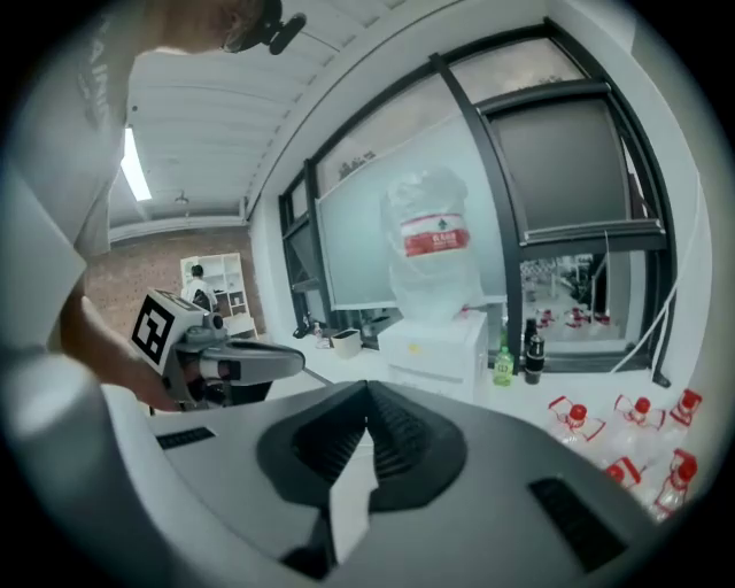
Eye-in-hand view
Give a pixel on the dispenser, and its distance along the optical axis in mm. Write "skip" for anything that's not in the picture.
(442, 341), 402 mm
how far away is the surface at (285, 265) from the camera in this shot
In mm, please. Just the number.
2379
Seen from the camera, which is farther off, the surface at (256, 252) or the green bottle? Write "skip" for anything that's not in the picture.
surface at (256, 252)
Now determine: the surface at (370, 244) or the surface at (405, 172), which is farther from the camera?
surface at (370, 244)
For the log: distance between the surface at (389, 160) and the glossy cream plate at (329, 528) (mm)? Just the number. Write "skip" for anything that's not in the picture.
skip
